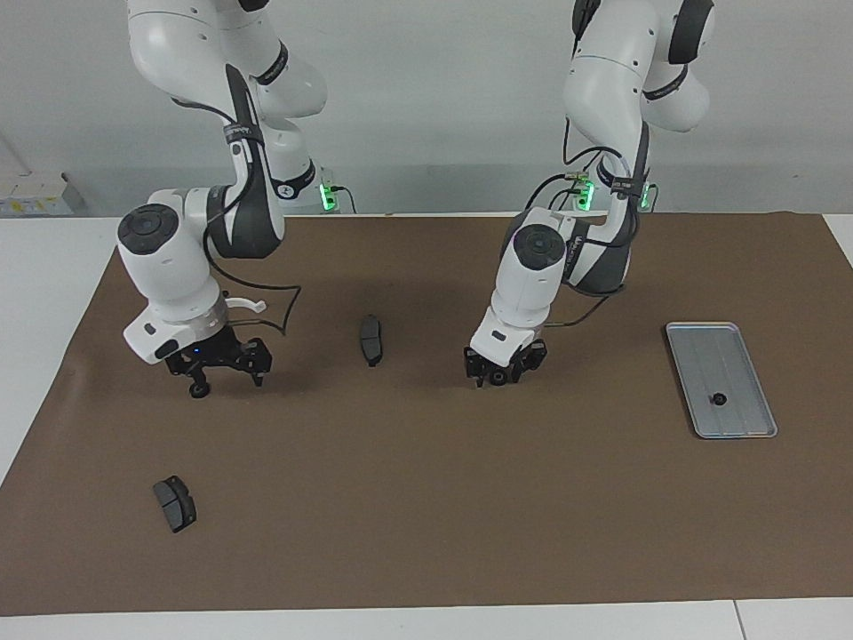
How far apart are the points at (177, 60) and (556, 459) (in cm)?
79.5
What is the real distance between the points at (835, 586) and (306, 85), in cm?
124.9
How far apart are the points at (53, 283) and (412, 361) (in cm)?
75.5
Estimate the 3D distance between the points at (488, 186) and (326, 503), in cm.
141.4
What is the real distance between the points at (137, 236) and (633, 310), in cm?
86.1
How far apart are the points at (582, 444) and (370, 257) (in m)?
0.583
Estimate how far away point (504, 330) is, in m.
0.795
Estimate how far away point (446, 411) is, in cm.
95.9
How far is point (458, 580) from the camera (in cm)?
79.7
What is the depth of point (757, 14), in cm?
153.2
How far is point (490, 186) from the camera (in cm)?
200.0
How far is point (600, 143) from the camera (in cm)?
79.8
